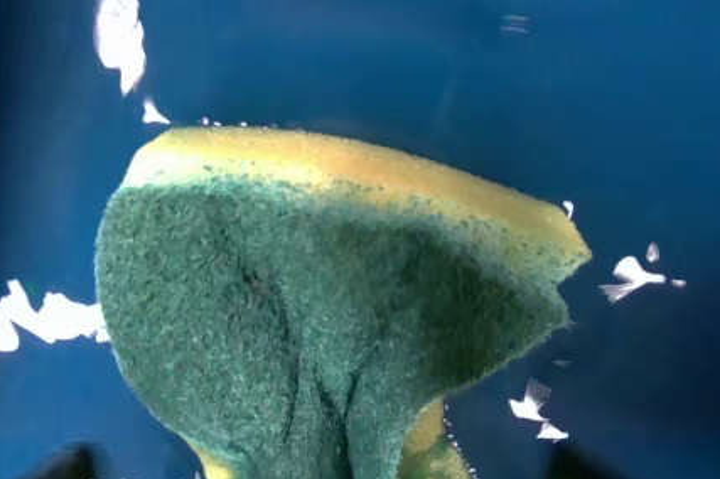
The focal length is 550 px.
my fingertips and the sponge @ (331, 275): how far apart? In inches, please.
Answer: Around 1.5 inches
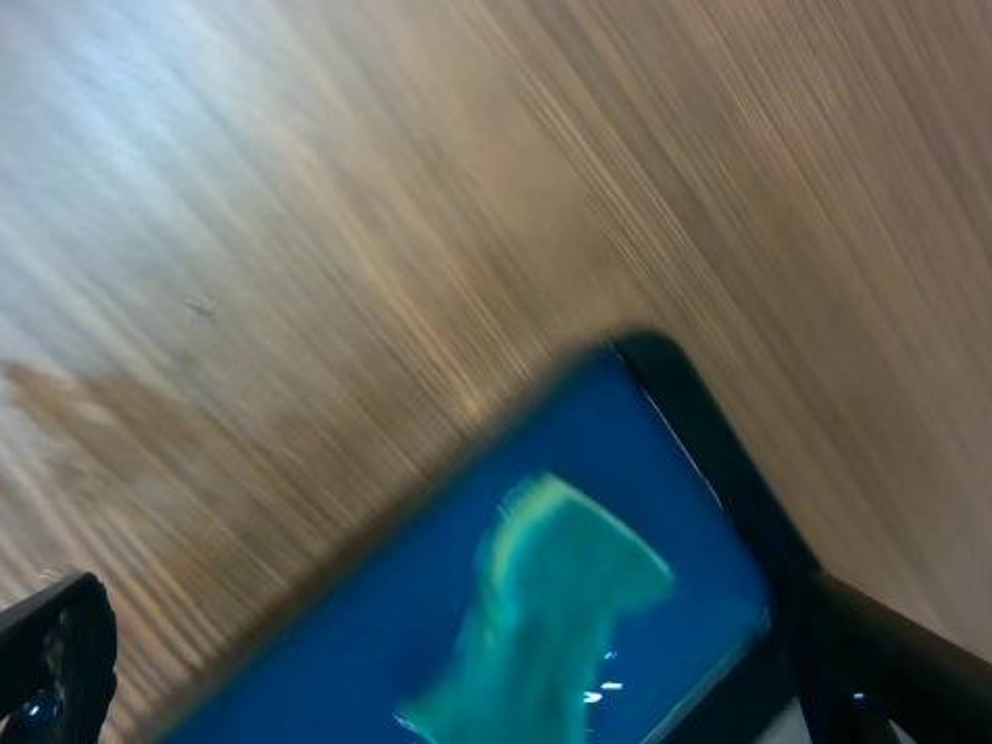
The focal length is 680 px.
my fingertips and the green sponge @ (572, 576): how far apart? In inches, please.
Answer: Around 7.1 inches
